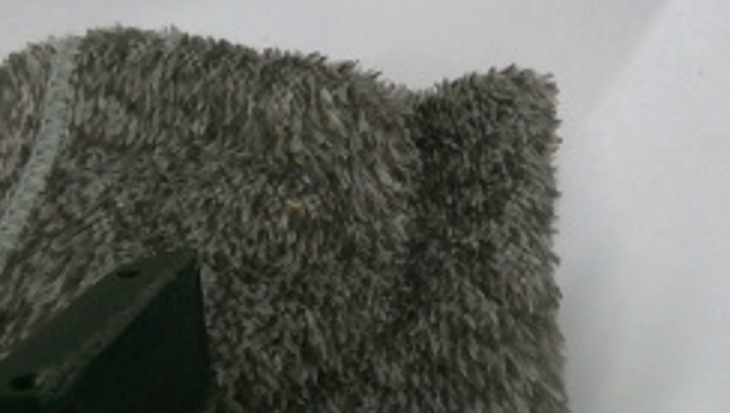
Q: Tell me whether the point at [249, 100] is closer to the camera than the point at [698, 187]. Return JSON.
A: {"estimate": true}
Q: Tell me whether the point at [423, 199] is closer to the camera than the point at [408, 315]. Return JSON.
A: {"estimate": false}
Q: Work out how far the point at [689, 210] is from the camera's viewpoint. Report lengths in mm. Return JSON.
A: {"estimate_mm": 178}
Q: The point at [725, 294] is how far from the camera, in mm? Return JSON.
A: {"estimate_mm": 167}
Q: Where along the depth axis is the point at [722, 276], counting from the camera, in mm? Return JSON.
A: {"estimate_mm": 169}
Q: How far would I have to move to get from the point at [698, 187] to the point at [249, 100] in a straight line, in mm? Return JSON.
A: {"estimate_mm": 129}
